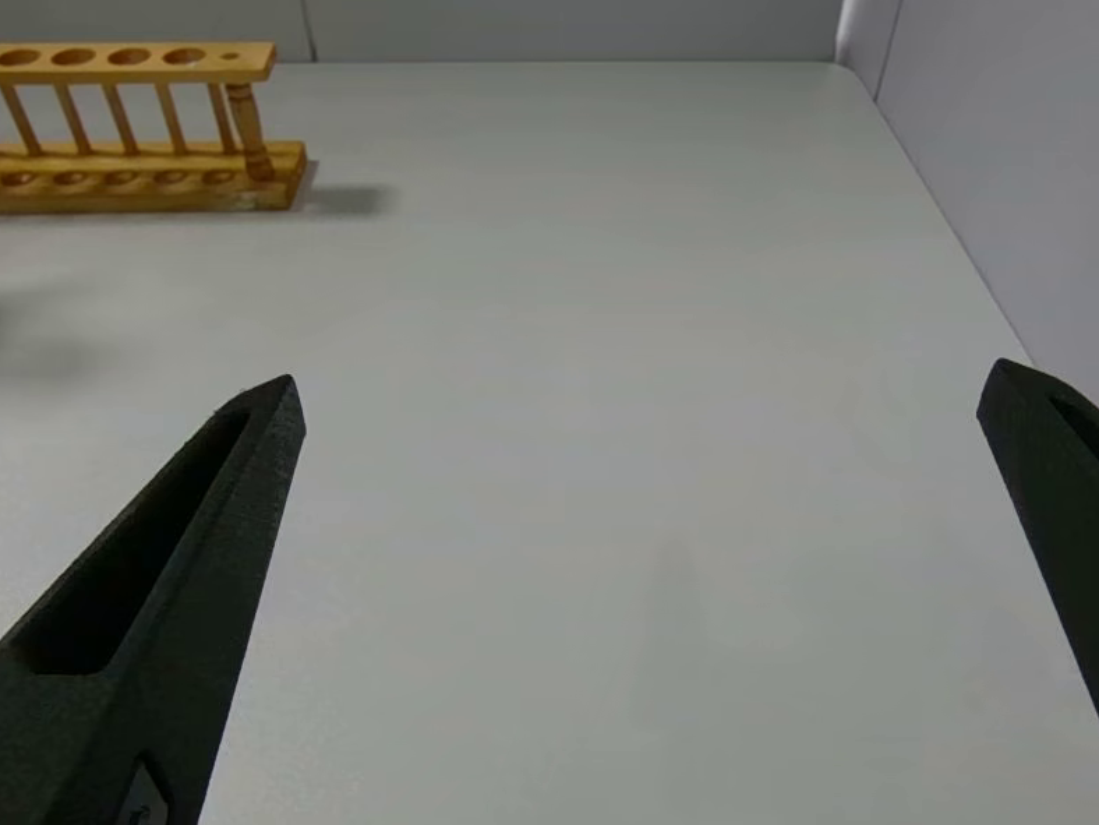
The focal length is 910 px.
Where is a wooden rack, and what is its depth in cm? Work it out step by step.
Location: (233, 173)
Endpoints: (44, 44), (44, 211)
Apparent size = 211 - 44 = 167 px
Actual size ≈ 9.4 cm
Depth = focal length * actual size / apparent size = 910 * 9.4 / 167 = 51.2 cm
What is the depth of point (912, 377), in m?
0.457
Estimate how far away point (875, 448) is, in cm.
41.5
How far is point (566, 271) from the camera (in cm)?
51.9
